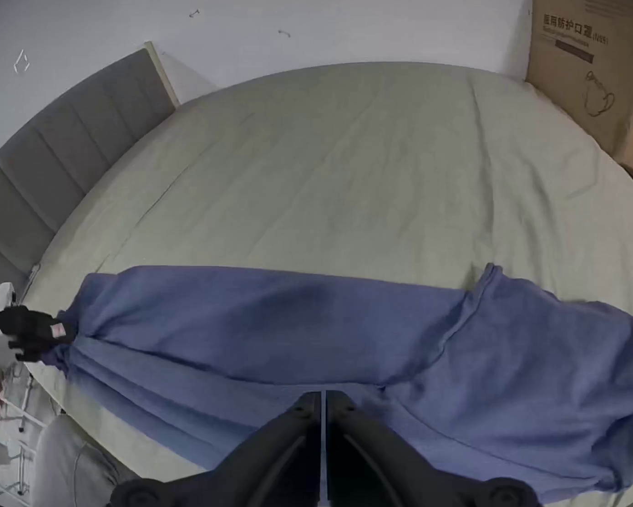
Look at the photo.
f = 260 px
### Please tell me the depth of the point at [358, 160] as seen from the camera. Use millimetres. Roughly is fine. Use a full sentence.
From the viewpoint of this photo, the point at [358, 160] is 330 mm away.

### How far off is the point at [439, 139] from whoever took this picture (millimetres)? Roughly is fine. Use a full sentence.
The camera sees the point at [439, 139] at a depth of 340 mm.

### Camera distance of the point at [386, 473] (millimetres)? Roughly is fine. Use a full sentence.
The range from the camera to the point at [386, 473] is 49 mm.

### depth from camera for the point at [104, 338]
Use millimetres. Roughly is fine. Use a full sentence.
From the viewpoint of this photo, the point at [104, 338] is 214 mm away.

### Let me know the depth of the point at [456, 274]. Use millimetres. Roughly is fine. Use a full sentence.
Relative to the camera, the point at [456, 274] sits at a depth of 198 mm.

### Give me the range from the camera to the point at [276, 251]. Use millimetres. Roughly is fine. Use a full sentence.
The camera's distance to the point at [276, 251] comes out to 253 mm.

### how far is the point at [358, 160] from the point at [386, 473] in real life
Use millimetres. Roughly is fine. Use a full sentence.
The vector from the point at [386, 473] to the point at [358, 160] has a length of 337 mm.

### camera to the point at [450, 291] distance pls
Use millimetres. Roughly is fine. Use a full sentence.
In this image, the depth of the point at [450, 291] is roughly 184 mm.

